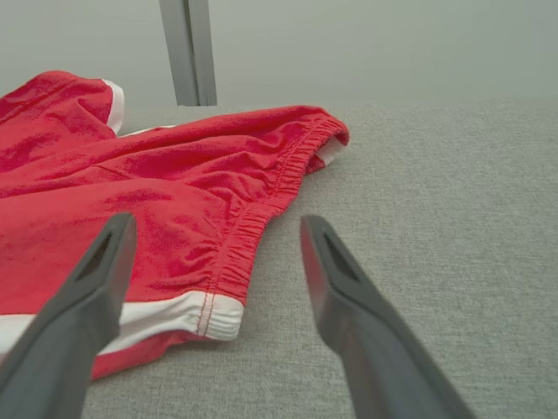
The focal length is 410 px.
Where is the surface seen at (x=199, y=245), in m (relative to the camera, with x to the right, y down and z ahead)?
(-0.038, 0.018, 0.199)

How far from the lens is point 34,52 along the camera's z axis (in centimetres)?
66.6

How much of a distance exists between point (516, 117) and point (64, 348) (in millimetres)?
419

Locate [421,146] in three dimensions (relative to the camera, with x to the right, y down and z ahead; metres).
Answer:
(0.108, -0.049, 0.343)

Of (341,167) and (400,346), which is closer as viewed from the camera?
(400,346)

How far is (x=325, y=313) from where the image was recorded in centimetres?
9.0

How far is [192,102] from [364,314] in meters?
0.709

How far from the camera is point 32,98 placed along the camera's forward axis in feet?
1.015

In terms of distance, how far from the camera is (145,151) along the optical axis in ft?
0.869

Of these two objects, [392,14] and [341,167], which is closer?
[341,167]

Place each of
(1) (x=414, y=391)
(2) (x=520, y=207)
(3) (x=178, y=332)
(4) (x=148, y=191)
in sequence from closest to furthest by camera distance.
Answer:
(1) (x=414, y=391)
(3) (x=178, y=332)
(4) (x=148, y=191)
(2) (x=520, y=207)

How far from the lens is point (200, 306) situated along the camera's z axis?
0.180 m

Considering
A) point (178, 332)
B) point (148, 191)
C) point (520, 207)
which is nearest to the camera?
point (178, 332)

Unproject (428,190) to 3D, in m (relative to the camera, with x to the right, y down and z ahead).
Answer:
(0.096, -0.013, 0.294)

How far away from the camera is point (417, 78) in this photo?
0.713 meters

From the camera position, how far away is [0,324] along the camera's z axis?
0.179m

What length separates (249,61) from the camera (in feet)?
2.267

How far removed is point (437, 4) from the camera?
646 millimetres

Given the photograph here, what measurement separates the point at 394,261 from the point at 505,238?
6.8 cm

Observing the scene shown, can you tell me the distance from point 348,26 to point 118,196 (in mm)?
562

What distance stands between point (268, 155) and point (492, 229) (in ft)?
0.466

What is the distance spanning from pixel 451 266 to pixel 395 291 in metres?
0.038

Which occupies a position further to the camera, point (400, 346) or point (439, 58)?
point (439, 58)
